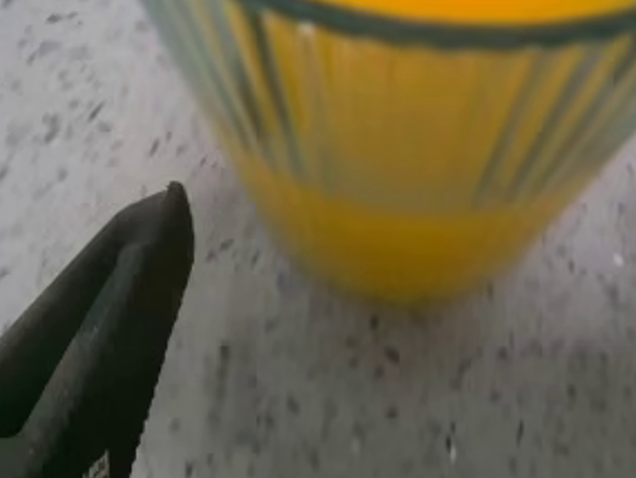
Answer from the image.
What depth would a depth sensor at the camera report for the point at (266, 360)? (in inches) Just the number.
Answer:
6.3
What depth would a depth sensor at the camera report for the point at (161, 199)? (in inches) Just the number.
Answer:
4.7
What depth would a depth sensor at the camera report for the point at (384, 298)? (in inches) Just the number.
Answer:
6.2
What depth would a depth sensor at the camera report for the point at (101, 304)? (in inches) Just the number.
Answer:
3.8
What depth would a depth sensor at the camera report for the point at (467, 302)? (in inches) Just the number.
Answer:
6.3
